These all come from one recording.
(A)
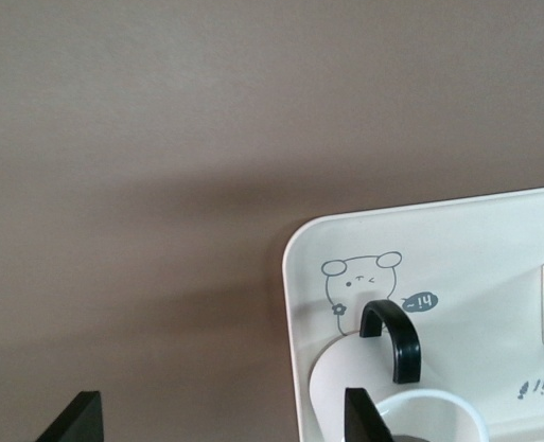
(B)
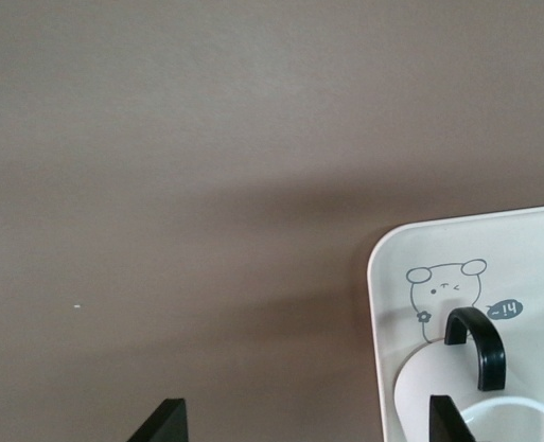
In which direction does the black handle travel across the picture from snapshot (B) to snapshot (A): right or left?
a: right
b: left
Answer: b: left
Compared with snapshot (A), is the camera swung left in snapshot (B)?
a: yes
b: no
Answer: a: yes
